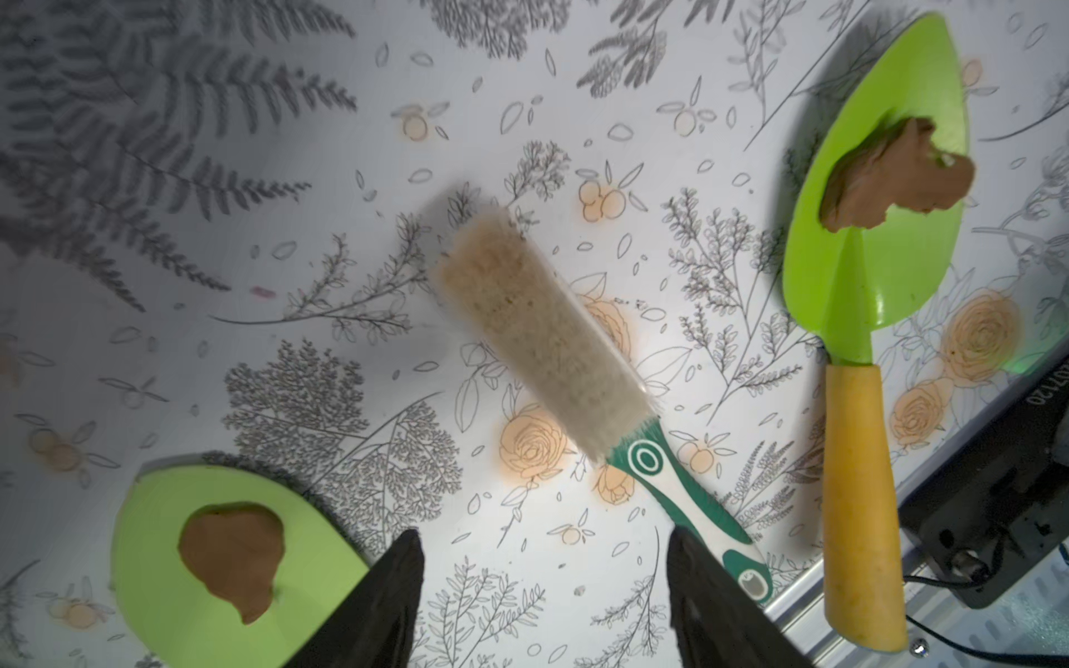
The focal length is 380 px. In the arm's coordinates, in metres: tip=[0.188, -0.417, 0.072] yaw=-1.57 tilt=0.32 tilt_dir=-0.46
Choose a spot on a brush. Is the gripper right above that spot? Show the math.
Brush: pixel (538, 335)
Where the gripper would land: (519, 440)
Gap right in the image ≈ 0.003 m
Gap up in the image ≈ 0.046 m
Image right, in the arm's axes = (cos(yaw), sin(yaw)) = (cos(-1.57), sin(-1.57)) = (0.001, -1.000)
Image up, in the arm's axes = (-sin(yaw), cos(yaw)) = (1.000, 0.001)
Move = gap right × image right + gap up × image up = 0.003 × (0.001, -1.000) + 0.046 × (1.000, 0.001) = (0.046, -0.003) m
Goal = tip + move = (0.188, -0.417) + (0.046, -0.003) = (0.234, -0.420) m
Length of the move = √(0.046² + (-0.003)²) = 0.046 m
Lined up (within 0.02 m)? 0.046 ≥ 0.02, so no
